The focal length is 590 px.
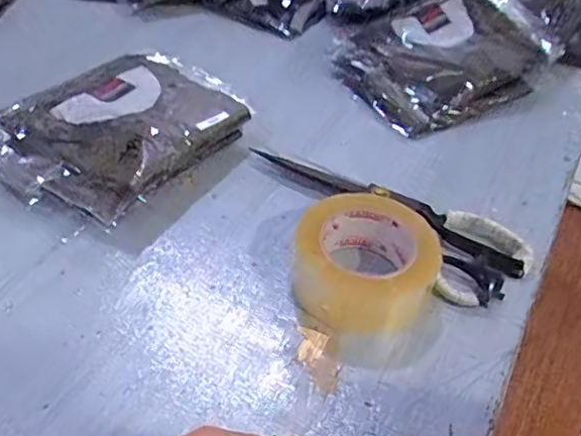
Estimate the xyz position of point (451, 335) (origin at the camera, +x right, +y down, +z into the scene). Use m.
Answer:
(0.134, 0.098, 0.485)

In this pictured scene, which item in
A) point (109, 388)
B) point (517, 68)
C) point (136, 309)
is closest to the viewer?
point (109, 388)

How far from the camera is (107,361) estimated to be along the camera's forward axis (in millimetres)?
443

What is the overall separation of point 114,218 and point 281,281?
0.159m

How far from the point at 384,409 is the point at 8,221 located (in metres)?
0.371

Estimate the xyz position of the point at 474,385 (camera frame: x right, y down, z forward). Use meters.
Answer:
(0.143, 0.130, 0.453)

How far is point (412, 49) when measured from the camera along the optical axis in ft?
2.420

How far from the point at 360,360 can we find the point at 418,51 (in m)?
0.431

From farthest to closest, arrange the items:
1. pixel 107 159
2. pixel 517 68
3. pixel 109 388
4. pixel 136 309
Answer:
pixel 517 68, pixel 107 159, pixel 136 309, pixel 109 388

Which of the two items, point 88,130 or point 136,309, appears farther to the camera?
point 88,130

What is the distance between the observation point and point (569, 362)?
4.282ft

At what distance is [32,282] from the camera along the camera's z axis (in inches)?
19.51

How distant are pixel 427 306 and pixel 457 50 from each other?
387 millimetres

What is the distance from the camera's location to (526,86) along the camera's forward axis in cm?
73.5

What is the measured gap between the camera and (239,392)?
43.1 cm

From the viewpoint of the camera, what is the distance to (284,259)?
527mm

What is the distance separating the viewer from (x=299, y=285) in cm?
49.2

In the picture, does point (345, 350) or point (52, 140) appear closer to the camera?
point (345, 350)

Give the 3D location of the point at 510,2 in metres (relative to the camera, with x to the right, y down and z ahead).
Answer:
(0.305, -0.298, 0.808)

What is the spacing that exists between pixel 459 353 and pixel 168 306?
24.0 cm

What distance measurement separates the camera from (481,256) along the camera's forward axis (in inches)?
21.22

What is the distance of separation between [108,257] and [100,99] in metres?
0.171

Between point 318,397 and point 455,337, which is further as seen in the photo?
point 455,337
